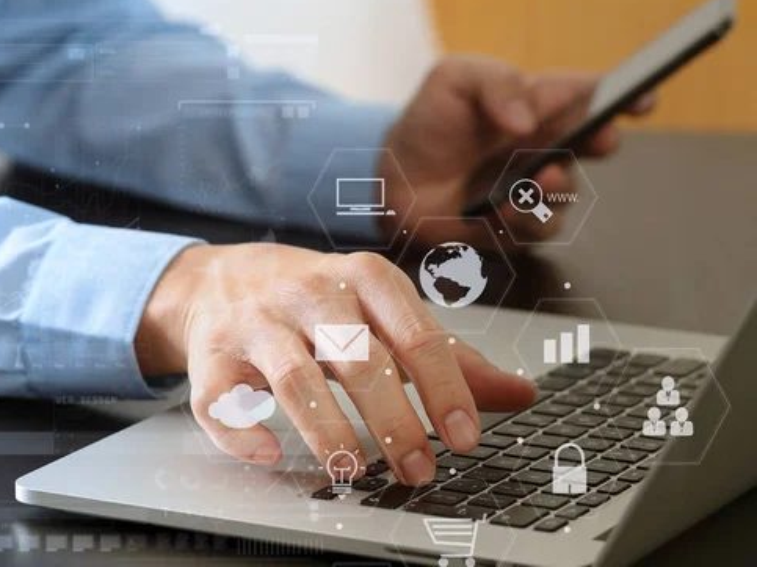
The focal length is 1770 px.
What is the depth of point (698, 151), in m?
0.847
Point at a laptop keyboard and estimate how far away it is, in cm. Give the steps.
Location: (535, 439)
Endpoints: (318, 498), (704, 376)
Size in the image = √((704 − 318)² + (498 − 376)²) = 405 px
Real size ≈ 17.6 cm
Depth = focal length × real size ÷ size in the image = 1770 × 17.6 ÷ 405 = 76.9 cm
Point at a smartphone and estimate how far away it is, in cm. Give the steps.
Location: (604, 101)
Endpoints: (463, 213), (735, 3)
Size in the image = √((735 − 463)² + (213 − 3)²) = 344 px
Real size ≈ 16.1 cm
Depth = focal length × real size ÷ size in the image = 1770 × 16.1 ÷ 344 = 82.8 cm
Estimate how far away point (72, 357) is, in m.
0.818
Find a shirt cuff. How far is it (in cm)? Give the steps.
Location: (93, 310)
Endpoints: (58, 393), (124, 231)
Size in the image = √((124 − 58)² + (393 − 231)²) = 175 px
Real size ≈ 8.1 cm
Depth = focal length × real size ÷ size in the image = 1770 × 8.1 ÷ 175 = 81.9 cm
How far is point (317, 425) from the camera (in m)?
0.763
